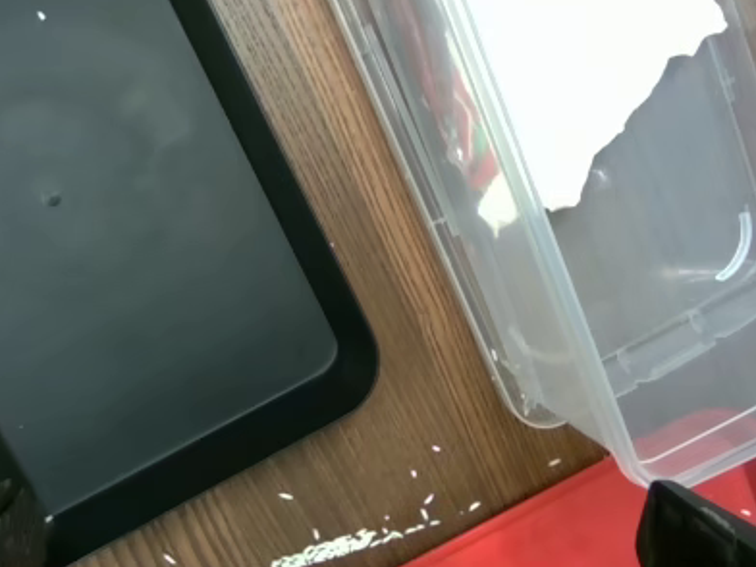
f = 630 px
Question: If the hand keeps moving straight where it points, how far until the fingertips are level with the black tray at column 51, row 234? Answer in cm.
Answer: ~18.2 cm

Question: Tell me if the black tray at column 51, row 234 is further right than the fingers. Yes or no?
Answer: no

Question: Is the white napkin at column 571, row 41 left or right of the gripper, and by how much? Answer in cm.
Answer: 10.6 cm right

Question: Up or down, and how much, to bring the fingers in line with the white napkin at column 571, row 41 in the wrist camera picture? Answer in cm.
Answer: 5.0 cm up

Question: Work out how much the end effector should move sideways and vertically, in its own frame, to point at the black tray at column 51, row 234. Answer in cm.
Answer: 12.4 cm left / 2.4 cm down

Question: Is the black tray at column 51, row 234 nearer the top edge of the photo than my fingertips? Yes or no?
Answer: yes

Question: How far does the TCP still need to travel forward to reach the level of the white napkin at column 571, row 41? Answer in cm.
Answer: ~23.5 cm

